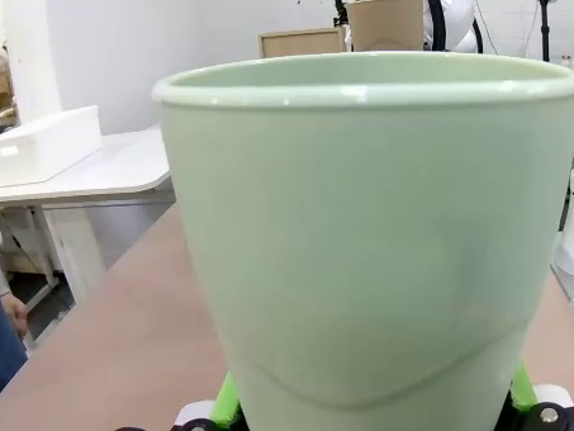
<question>Let me know the depth of pixel [161, 3]. Use inches.</question>
<answer>101.9</answer>
<question>Need depth of pixel [560, 238] from the camera. Use inches.</question>
<answer>28.2</answer>
<question>Please tell me the depth of pixel [539, 245] as seen from the camera. Use inches.</question>
<answer>2.5</answer>
<question>Pixel [122, 372] or pixel [80, 56], which one's closer?</question>
<answer>pixel [122, 372]</answer>
